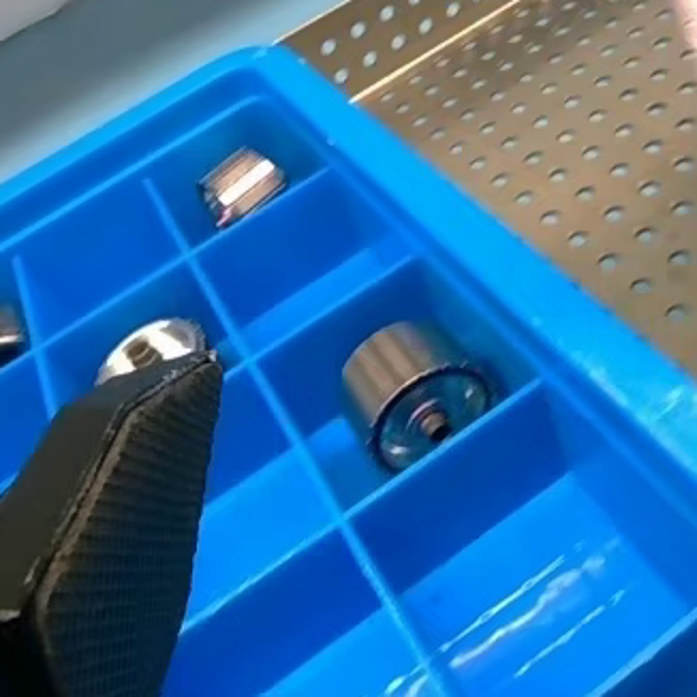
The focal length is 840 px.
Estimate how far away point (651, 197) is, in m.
0.28
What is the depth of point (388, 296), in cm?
22.1
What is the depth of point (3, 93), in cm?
44.3
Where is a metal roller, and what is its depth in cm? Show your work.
Pixel: (413, 385)
Endpoints: (358, 422), (460, 352)
Size in pixels = sqrt((460 - 358)^2 + (422 - 352)^2) = 124 px
True size: about 2.9 cm
Distance = focal length * true size / size in pixels = 840 * 2.9 / 124 = 19.6 cm
